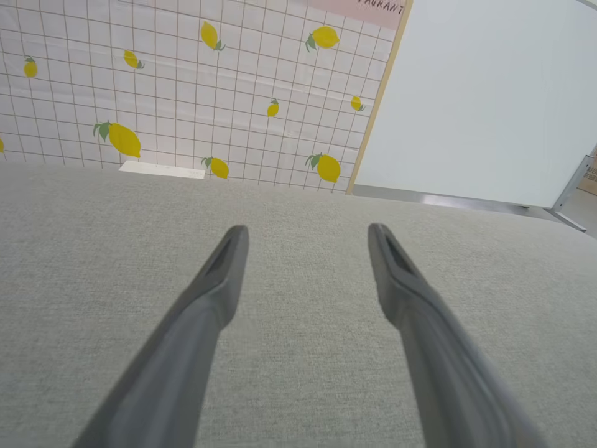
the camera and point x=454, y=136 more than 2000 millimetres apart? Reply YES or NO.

NO

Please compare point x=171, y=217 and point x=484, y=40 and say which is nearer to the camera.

point x=171, y=217

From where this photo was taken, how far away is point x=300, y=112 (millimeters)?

around 847 millimetres

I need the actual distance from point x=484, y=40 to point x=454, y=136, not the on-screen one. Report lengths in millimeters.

around 328 millimetres

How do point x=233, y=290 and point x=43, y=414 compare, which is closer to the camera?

point x=233, y=290

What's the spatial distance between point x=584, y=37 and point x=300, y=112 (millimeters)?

around 1092 millimetres

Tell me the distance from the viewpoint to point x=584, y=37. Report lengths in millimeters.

around 1008 millimetres

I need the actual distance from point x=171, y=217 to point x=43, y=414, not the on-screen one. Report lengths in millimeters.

around 186 millimetres

